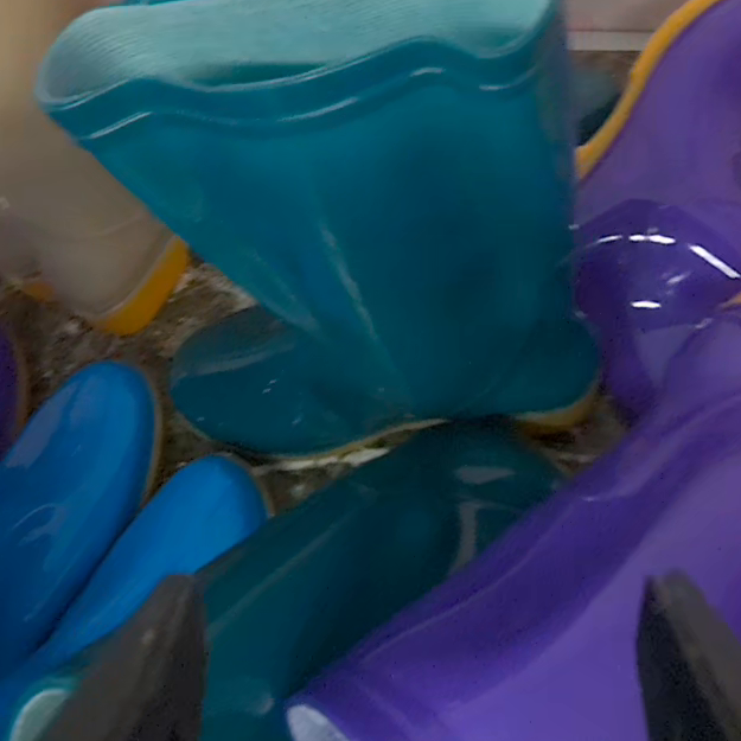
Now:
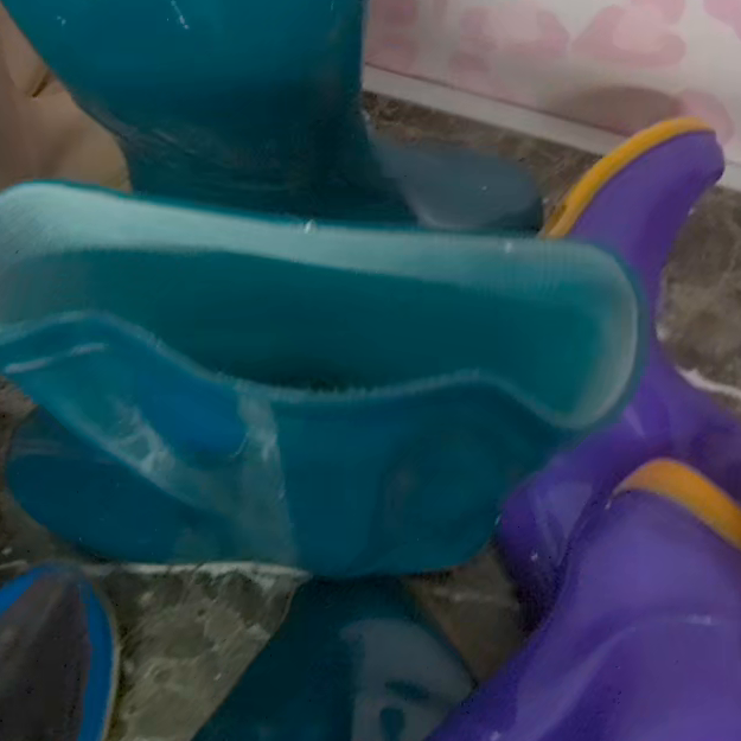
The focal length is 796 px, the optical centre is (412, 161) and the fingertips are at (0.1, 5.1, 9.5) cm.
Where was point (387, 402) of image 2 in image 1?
[357, 83]
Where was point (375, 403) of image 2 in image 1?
[349, 88]
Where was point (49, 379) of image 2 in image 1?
[124, 157]
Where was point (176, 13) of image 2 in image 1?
out of view
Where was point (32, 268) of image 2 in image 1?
[98, 68]
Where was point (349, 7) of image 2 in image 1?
out of view
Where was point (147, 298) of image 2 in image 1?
[179, 66]
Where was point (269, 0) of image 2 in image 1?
out of view
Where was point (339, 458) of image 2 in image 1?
[365, 199]
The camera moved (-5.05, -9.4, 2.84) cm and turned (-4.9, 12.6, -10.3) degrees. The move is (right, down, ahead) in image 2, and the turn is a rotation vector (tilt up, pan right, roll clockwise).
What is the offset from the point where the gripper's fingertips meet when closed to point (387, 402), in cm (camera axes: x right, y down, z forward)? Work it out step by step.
Match in image 1: (357, 83)
Lens distortion: small
Without the rotation = (357, 83) rotated by (4.9, -12.6, 10.3) degrees = (197, -16)
Disparity in y = -16 - 402 = -418 px
Pixels from centre = -16 - 161 = -177 px
Depth = (focal length · move down - pixels from centre · move ahead) / disparity = (796 · (-9.4) - (-177) · 2.84) / (-418) = (-7482.4 - (-502.68)) / (-418) = -6979.72 / (-418) = 16.7 cm
Right of the camera ≈ -0.5 cm
Down from the camera ≈ 4.7 cm
From the fingertips = (right, down, depth) - fingertips = (-0.5, 4.7, 16.7) - (0.1, 5.1, 9.5) = (-0.6, -0.4, 7.2) cm
Between the fingers? no
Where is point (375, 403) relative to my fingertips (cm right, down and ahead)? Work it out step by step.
Match in image 1: (349, 88)
Lens distortion: small
Without the rotation = (349, 88) rotated by (4.9, -12.6, 10.3) degrees = (187, -13)
Disparity in y = -13 - 403 = -416 px
Pixels from centre = -13 - 161 = -174 px
Depth = (focal length · move down - pixels from centre · move ahead) / disparity = (796 · (-9.4) - (-174) · 2.84) / (-416) = (-7482.4 - (-494.16)) / (-416) = -6988.24 / (-416) = 16.8 cm
Right of the camera ≈ -0.8 cm
Down from the camera ≈ 4.8 cm
From the fingertips = (right, down, depth) - fingertips = (-0.8, 4.8, 16.8) - (0.1, 5.1, 9.5) = (-0.9, -0.3, 7.3) cm
Between the fingers? no
